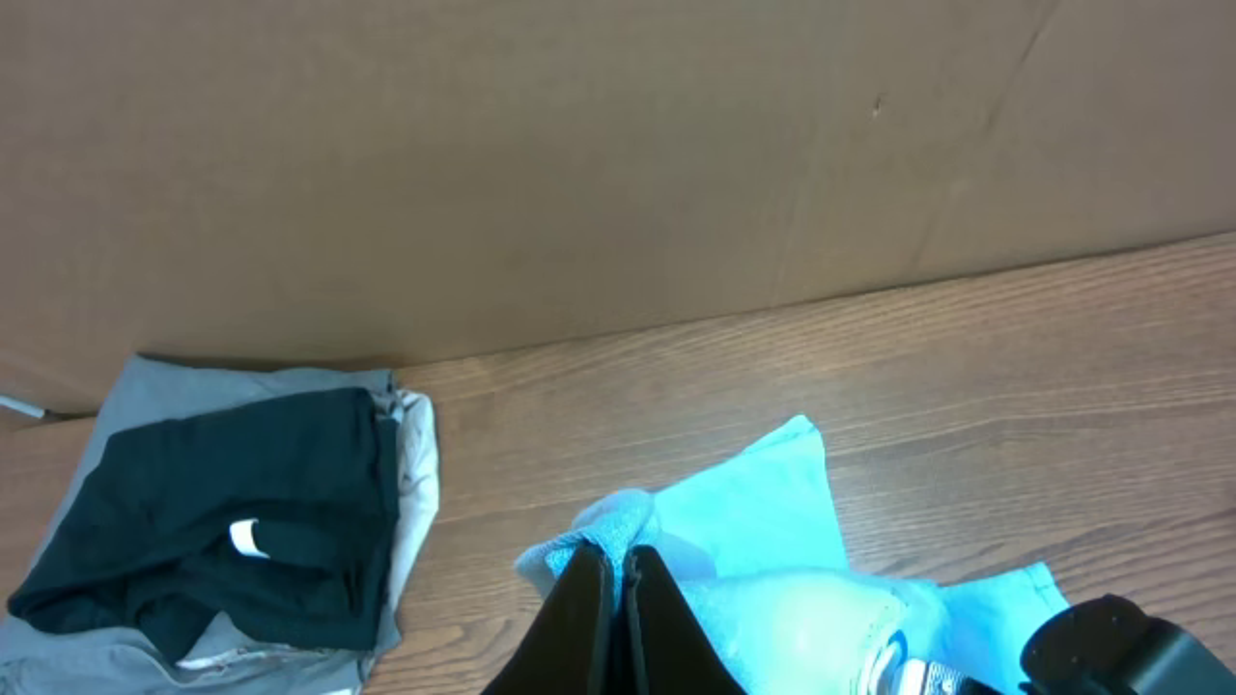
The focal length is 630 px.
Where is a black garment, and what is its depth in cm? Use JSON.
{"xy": [280, 462], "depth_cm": 47.5}
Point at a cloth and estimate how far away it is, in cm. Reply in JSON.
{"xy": [105, 663], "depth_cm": 43.0}
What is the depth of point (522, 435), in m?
0.592
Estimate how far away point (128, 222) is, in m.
0.403
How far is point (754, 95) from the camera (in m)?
0.390
